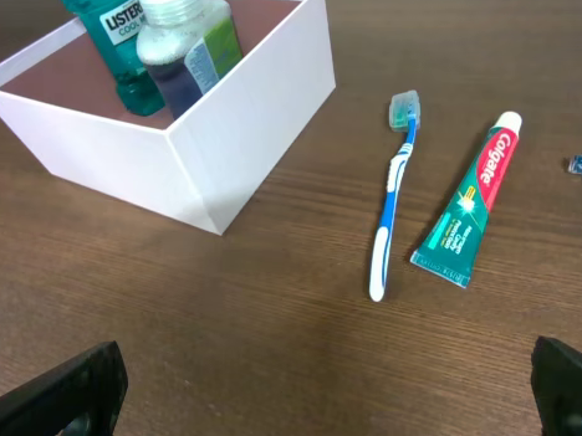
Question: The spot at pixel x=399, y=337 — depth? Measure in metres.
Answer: 0.215 m.

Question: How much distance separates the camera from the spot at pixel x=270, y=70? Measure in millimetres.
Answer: 279 mm.

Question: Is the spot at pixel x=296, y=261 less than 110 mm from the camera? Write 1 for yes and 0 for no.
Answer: 0

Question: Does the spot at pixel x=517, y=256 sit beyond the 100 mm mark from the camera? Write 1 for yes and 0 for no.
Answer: 1

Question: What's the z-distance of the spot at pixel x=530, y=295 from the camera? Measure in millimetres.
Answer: 214 mm.

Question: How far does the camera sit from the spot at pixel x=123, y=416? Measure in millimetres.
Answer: 219 mm.

